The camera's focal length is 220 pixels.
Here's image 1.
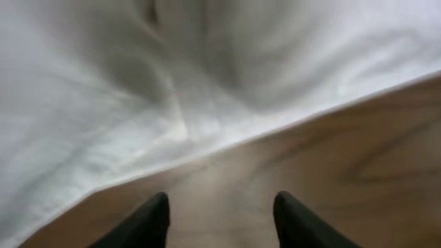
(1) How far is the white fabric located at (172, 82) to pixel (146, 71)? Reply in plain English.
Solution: That's roughly 1.6 centimeters.
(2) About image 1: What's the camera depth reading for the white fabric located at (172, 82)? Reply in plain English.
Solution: Estimated at 13.8 centimeters.
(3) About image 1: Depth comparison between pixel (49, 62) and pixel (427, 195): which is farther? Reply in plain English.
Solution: Pixel (427, 195), it's more distant.
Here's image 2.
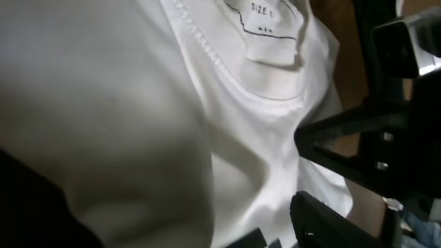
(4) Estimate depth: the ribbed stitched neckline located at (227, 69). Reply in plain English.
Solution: Its depth is about 11.9 centimeters.
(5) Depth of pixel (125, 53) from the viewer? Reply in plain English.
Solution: Maybe 9.0 centimeters.
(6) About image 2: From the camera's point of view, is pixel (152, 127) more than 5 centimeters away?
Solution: Yes.
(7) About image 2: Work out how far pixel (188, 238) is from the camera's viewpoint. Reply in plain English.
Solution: Pixel (188, 238) sits about 10.1 centimeters away.
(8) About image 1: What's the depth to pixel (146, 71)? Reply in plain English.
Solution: It's 13.5 centimeters away.
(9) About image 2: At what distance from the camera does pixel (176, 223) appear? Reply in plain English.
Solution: Depth: 9.6 centimeters.
